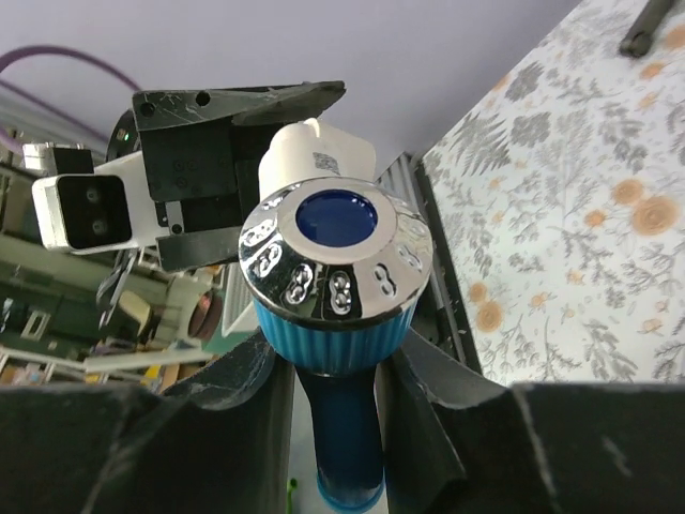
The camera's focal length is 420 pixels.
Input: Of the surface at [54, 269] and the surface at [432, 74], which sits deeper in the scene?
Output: the surface at [54, 269]
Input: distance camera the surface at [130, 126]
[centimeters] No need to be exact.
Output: 32 cm
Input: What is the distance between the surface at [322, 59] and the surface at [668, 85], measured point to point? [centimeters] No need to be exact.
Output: 46 cm
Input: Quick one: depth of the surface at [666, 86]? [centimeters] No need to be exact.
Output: 43 cm
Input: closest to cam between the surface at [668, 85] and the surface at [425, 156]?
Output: the surface at [668, 85]
